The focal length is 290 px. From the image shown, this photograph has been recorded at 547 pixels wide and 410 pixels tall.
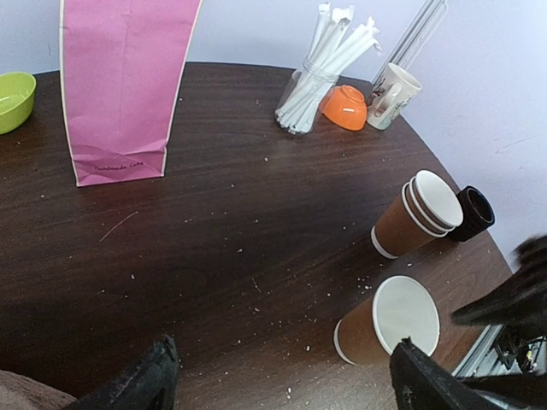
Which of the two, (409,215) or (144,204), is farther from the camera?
(409,215)

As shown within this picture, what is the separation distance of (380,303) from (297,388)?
12.1cm

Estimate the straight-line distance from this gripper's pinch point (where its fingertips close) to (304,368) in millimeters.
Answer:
207

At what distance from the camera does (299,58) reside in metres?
0.641

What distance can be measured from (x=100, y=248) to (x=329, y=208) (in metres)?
0.303

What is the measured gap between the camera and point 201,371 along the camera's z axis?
23.1 centimetres

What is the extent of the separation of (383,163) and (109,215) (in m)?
0.484

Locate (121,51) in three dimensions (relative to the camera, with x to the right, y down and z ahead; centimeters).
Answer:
(-12.8, -13.0, 18.1)

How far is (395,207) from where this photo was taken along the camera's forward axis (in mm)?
362

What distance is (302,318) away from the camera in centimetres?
30.2

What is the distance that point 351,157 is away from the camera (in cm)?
51.0

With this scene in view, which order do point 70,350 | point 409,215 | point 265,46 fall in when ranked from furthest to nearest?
point 265,46 → point 409,215 → point 70,350

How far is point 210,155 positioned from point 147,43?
0.205m

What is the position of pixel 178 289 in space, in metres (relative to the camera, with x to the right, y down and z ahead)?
(-0.103, 0.076, 0.268)

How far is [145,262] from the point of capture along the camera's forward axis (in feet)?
0.882

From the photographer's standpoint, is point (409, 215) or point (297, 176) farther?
point (297, 176)

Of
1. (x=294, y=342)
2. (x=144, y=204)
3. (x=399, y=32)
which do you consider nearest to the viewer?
(x=294, y=342)

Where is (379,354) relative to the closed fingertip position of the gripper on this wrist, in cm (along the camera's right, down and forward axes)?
(8.6, 7.3, 13.1)

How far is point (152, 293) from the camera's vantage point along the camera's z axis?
255 millimetres

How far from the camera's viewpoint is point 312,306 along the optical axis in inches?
12.35

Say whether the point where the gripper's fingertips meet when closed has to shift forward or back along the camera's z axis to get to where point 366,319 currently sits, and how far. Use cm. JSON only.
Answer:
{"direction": "forward", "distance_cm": 14.6}

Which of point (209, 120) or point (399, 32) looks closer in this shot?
point (209, 120)

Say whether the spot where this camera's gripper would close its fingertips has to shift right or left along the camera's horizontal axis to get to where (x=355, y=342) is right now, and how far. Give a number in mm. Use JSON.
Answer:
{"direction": "right", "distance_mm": 71}

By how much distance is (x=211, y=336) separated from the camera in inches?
10.02

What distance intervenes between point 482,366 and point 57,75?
88.1 cm

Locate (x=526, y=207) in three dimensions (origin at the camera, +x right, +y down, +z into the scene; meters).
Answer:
(0.606, -0.015, 0.535)

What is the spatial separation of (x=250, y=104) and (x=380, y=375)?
468 millimetres
